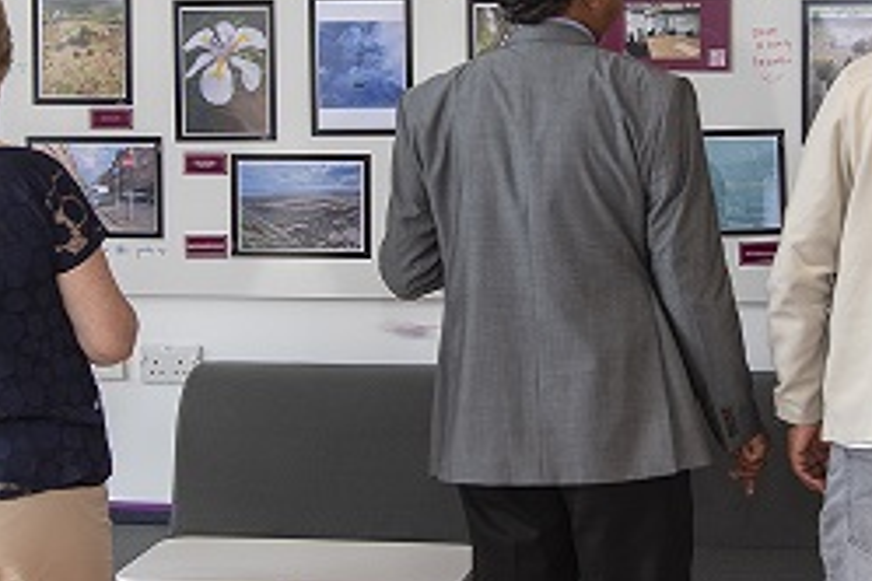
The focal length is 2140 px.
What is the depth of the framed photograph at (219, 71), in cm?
496.5
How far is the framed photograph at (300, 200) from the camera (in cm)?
496.9
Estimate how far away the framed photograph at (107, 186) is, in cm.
503.1
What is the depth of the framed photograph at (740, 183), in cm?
481.2
